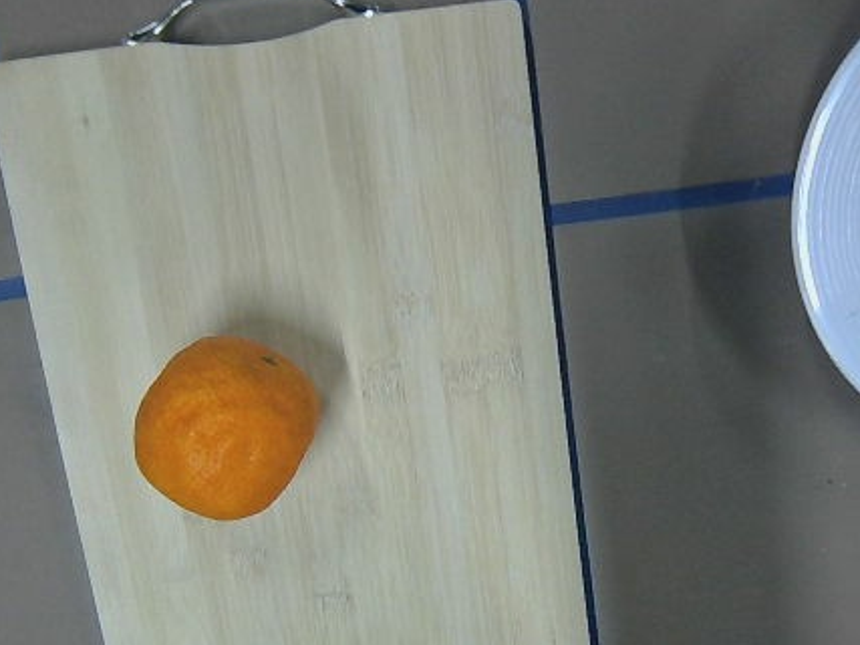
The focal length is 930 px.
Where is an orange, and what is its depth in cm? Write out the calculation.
Pixel: (228, 418)
Opposite edges: (180, 505), (267, 348)
Apparent span = √((267 - 180)² + (505 - 348)²) = 179 px
True span ≈ 7.1 cm
Distance = focal length · true span / apparent span = 930 · 7.1 / 179 = 36.9 cm
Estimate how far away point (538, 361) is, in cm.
41.3
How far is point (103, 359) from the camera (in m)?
0.42
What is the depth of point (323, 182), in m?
0.40
